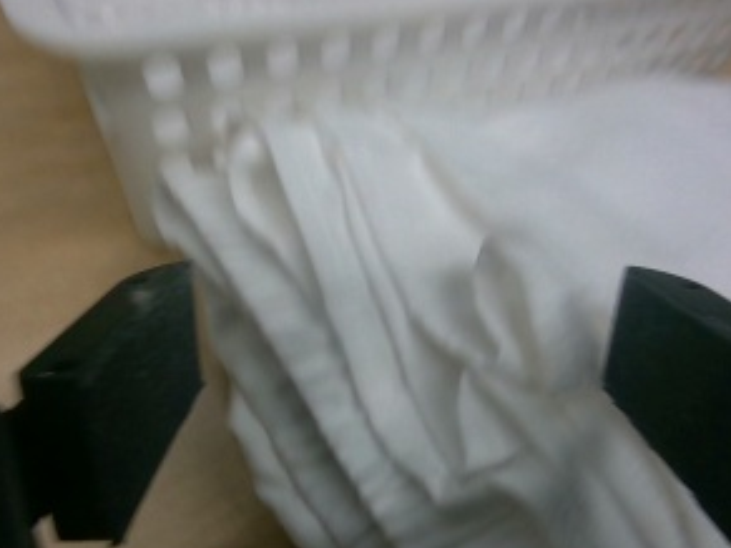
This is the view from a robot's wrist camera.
**In terms of distance to the camera, which is greater: the surface at column 340, row 265 or the surface at column 71, row 142?**
In terms of distance to the camera, between the surface at column 340, row 265 and the surface at column 71, row 142 the larger belongs to the surface at column 71, row 142.

**In terms of distance to the camera, which is greater: the surface at column 23, row 16 or the basket wall at column 388, row 41?**
In terms of distance to the camera, between the surface at column 23, row 16 and the basket wall at column 388, row 41 the larger belongs to the basket wall at column 388, row 41.

**In terms of distance to the camera, which is greater: the surface at column 111, row 307 or the surface at column 425, row 441?**
In terms of distance to the camera, between the surface at column 111, row 307 and the surface at column 425, row 441 the larger belongs to the surface at column 425, row 441.

**depth from camera for the surface at column 403, row 292
Answer in cm.**
Along the camera's viewing axis, the surface at column 403, row 292 is 10.6 cm out.

**Where along the depth axis is the surface at column 516, row 323, counting from the camera? Answer in cm.**
The estimated depth of the surface at column 516, row 323 from the camera is 10.4 cm.

**Quick check: how far is the basket wall at column 388, row 41 from the surface at column 111, row 307? Answer in cm.**
The distance of the basket wall at column 388, row 41 from the surface at column 111, row 307 is about 10.7 cm.

